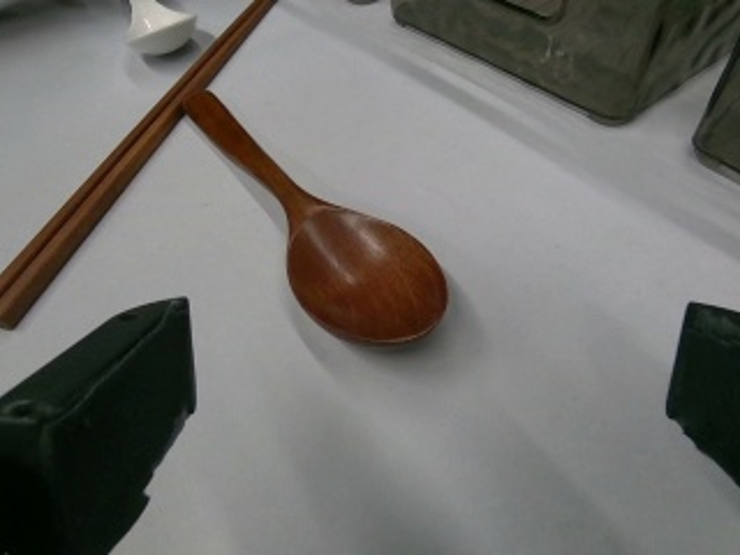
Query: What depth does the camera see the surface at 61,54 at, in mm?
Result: 310 mm from the camera.
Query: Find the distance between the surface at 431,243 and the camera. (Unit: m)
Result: I'd estimate 0.173 m.
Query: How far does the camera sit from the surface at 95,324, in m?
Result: Approximately 0.171 m.
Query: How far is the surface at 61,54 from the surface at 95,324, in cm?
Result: Around 22.9 cm, point to point.
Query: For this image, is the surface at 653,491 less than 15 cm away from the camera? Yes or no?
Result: yes
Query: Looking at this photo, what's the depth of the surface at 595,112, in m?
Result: About 0.200 m from the camera.
